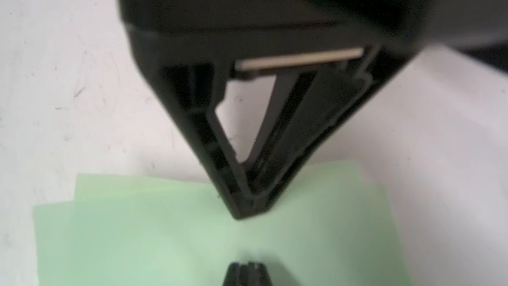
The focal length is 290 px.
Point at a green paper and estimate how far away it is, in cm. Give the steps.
Pixel: (129, 285)
Edges: (40, 281), (403, 263)
Size in the image = √((403 - 40)² + (281 - 263)²) = 363 px
Real size ≈ 12.4 cm
Distance from the camera = focal length · real size / size in the image = 290 · 12.4 / 363 = 9.9 cm
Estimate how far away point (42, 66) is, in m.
0.137
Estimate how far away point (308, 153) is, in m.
0.093
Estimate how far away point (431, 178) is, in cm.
12.1
